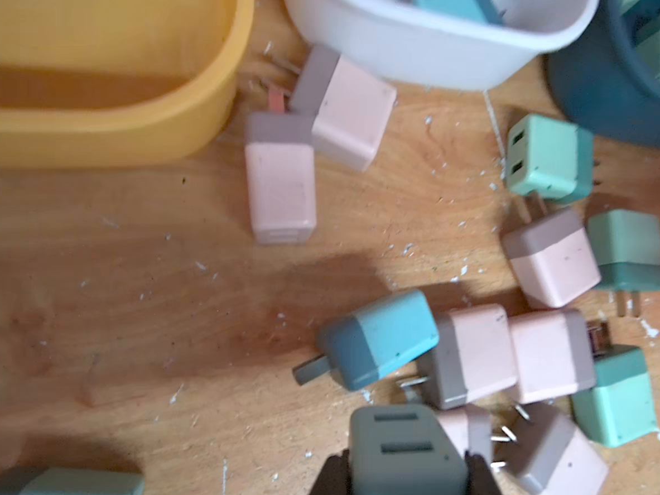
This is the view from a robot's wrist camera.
Q1. How do the surface at <384, 440> and the surface at <427, 398> compare, which is closer to the camera?
A1. The surface at <384, 440>.

Q2. Looking at this photo, what's the depth of the surface at <172, 129>?
A2. ~14.1 centimeters.

Q3. What depth does the camera see the surface at <615, 455> at?
A3. ~20.0 centimeters.

Q4. Report the point-to-point distance between the surface at <384, 440> and the surface at <84, 212>.
A4. ~16.2 centimeters.

